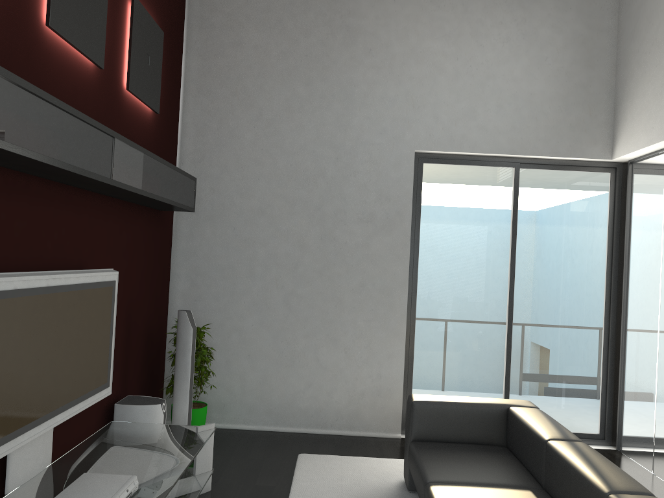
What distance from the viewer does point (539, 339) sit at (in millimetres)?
5506

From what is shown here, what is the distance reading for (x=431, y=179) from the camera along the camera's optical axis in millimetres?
5526

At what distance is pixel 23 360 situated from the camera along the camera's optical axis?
2596 mm

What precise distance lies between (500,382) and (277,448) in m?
2.19

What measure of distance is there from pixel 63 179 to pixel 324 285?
2.82m

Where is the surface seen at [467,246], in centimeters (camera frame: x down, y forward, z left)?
(-2, 551, -130)

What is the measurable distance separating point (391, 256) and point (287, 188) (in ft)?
3.84

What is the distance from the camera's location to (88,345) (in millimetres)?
3267

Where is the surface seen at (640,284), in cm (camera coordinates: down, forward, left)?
(32, 509, -273)

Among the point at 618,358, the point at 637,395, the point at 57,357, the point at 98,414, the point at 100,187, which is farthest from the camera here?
the point at 618,358

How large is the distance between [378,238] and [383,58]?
1.72 meters

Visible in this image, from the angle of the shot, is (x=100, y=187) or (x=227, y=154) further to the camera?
(x=227, y=154)

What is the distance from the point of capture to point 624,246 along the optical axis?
5.38m

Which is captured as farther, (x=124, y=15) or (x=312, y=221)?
(x=312, y=221)

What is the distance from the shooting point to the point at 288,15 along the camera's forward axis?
215 inches

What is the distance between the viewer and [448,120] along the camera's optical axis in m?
5.43

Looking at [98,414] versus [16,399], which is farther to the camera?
[98,414]

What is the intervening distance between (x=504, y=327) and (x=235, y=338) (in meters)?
2.56

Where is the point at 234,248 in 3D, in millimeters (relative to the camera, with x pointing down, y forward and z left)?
(-3, 5438, 923)

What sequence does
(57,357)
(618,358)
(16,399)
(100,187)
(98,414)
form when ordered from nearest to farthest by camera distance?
(16,399), (57,357), (100,187), (98,414), (618,358)

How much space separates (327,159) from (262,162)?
61 centimetres

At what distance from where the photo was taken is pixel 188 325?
177 inches

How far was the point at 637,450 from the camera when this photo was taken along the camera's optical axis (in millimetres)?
4994
